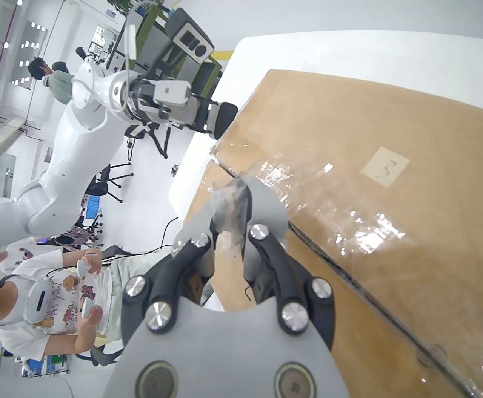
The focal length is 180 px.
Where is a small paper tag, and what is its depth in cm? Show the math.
Position in the image: (385, 167)
Opposite edges: (374, 180), (396, 153)
Apparent size = √((396 − 374)² + (180 − 153)²) = 35 px
Physical size ≈ 2.1 cm
Distance from the camera = focal length × physical size / apparent size = 180 × 2.1 / 35 = 10.8 cm
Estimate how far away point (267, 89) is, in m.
0.19
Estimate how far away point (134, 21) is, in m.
1.34
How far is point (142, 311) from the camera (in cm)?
6.1
